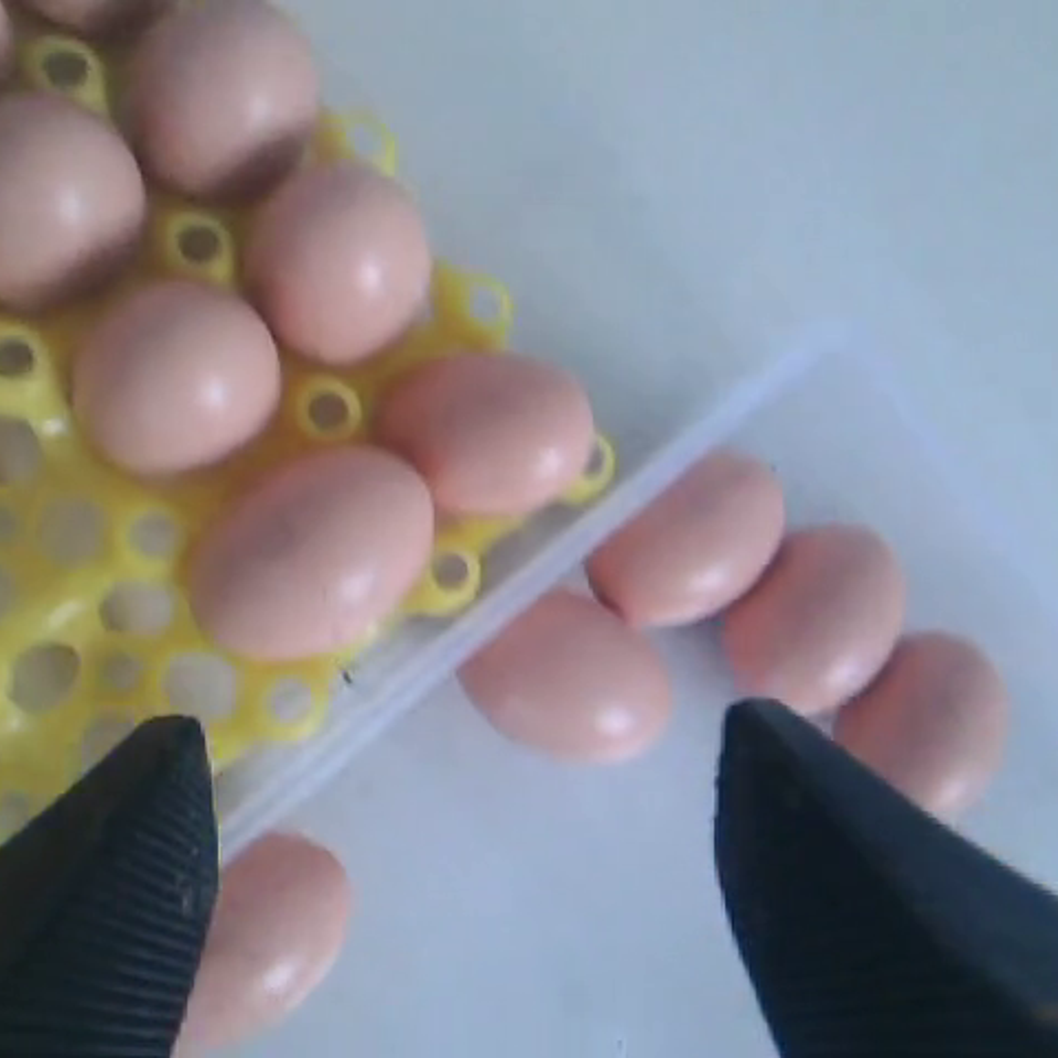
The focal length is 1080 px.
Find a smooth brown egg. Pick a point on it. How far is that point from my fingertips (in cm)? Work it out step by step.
Where the fingertips would meet: at (462, 791), depth ≈ 12.0 cm
Smooth brown egg: at (571, 684), depth ≈ 25.8 cm
Ahead = object depth - fingertip depth = 25.8 - 12.0 = 13.8 cm
Right of the fingertips ≈ 2.8 cm
Down from the fingertips ≈ 1.4 cm
Straight-line distance = √(ahead² + right² + down²) = √(13.8² + 2.8² + 1.4²) = 14.2 cm
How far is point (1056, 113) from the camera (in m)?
0.389
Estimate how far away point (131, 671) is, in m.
0.248
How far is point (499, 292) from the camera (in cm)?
26.8
